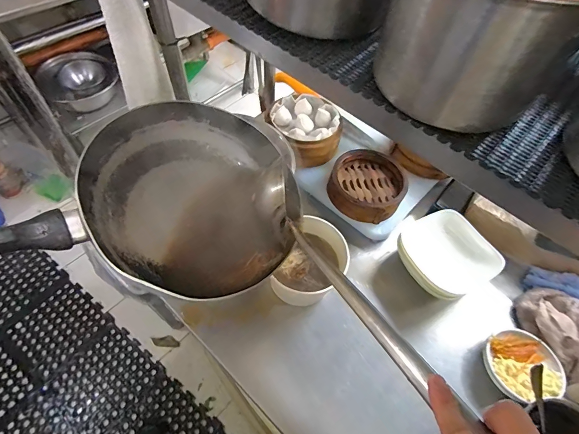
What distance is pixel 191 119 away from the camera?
519 millimetres

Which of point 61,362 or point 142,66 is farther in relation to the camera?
point 61,362

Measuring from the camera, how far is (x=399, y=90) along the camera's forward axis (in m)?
0.259

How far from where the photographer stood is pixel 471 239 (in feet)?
2.011

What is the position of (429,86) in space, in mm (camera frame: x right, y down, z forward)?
(101, -94, 246)

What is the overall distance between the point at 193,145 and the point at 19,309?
4.436 ft

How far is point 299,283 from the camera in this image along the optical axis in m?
0.553

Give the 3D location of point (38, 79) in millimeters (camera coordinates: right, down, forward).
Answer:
(-1077, -588, 1452)

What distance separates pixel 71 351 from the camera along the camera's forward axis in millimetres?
1288

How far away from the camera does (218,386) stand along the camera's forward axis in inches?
50.13

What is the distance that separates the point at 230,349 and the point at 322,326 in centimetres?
16.3

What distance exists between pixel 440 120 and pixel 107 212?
0.406m

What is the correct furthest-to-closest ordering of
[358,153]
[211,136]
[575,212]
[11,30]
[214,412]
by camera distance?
[11,30] > [214,412] > [358,153] > [211,136] > [575,212]

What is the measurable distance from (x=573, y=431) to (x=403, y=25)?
0.543 metres

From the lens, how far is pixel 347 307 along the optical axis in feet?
1.970

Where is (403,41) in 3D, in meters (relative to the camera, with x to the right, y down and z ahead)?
(0.080, -0.123, 0.240)

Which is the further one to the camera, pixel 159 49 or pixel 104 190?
pixel 159 49

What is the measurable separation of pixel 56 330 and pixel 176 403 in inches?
22.10

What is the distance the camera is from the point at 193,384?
127.1cm

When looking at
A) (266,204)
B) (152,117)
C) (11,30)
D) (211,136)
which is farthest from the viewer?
(11,30)

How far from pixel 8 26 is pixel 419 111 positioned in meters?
1.836

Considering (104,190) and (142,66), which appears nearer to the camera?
(104,190)

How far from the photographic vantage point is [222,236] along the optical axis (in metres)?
0.491
